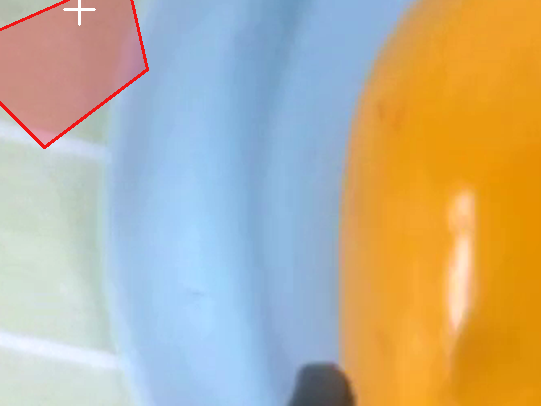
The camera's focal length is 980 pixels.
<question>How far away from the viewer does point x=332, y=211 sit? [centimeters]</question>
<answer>Approx. 19.0 cm</answer>
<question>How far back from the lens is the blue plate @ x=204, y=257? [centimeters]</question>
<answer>Approx. 18.5 cm</answer>
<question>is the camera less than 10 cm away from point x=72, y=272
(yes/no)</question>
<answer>No</answer>
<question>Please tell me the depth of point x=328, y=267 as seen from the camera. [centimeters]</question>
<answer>Approx. 19.1 cm</answer>
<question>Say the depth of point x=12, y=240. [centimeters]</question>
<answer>Approx. 19.6 cm</answer>
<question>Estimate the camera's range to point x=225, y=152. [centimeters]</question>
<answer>Approx. 18.6 cm</answer>
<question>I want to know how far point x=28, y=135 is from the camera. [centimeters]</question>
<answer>Approx. 19.3 cm</answer>
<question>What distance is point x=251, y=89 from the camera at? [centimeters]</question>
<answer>Approx. 18.7 cm</answer>
